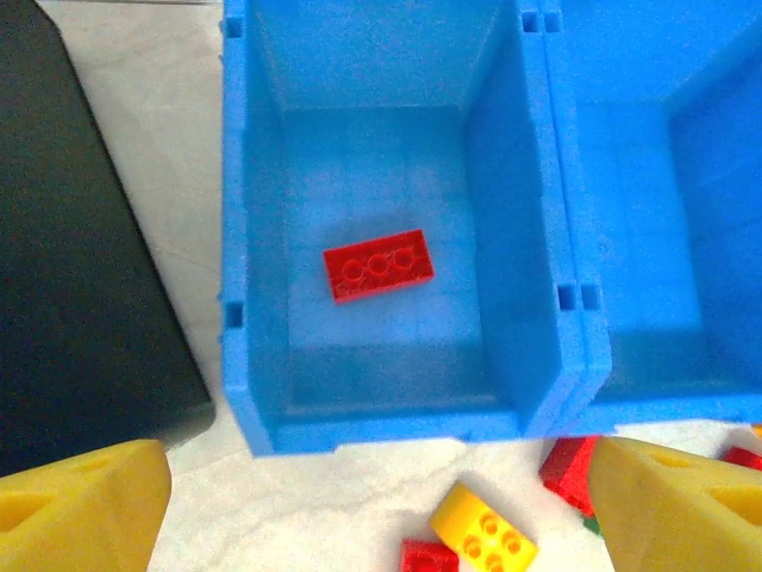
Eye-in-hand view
Prompt: If the jaws kept going straight ahead, would they pass within 20mm of the red lego seen at <374, 267>?
Response: No.

Prompt: Which direction and how far sideways to align the fingertips with the yellow-orange lego seen at <467, 524>? I need it in millimeters.
Response: Right: 54mm.

Prompt: Find the depth of the yellow-orange lego seen at <467, 524>. I need it in millimeters.
Response: 271mm.

Prompt: would 470mm of forward travel leave the gripper short of the red lego seen at <374, 267>
Response: No.

